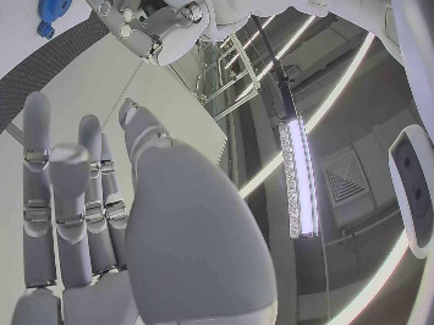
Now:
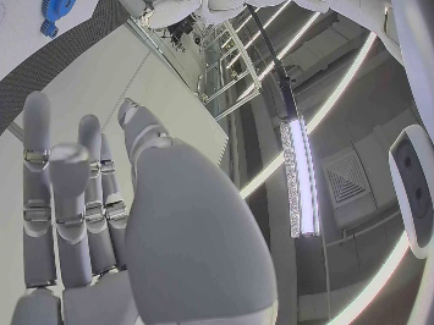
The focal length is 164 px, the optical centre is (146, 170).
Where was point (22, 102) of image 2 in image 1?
[20, 103]
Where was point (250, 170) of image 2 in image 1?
[248, 170]
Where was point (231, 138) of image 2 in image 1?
[230, 138]
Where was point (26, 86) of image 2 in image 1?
[22, 87]
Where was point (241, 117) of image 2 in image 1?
[240, 117]
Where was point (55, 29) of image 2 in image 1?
[52, 31]
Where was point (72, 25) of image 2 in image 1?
[69, 25]
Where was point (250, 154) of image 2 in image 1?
[248, 154]
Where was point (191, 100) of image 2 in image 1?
[190, 101]
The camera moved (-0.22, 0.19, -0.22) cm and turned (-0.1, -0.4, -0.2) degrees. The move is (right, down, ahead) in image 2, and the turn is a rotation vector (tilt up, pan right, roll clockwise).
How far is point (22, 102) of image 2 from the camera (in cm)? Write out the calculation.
In image 1: (20, 103)
Lens distortion: too large to triangulate
Depth ≈ 27.2 cm
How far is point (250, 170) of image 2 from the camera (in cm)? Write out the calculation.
In image 1: (248, 170)
Lens distortion: too large to triangulate
Depth ≈ 193.1 cm
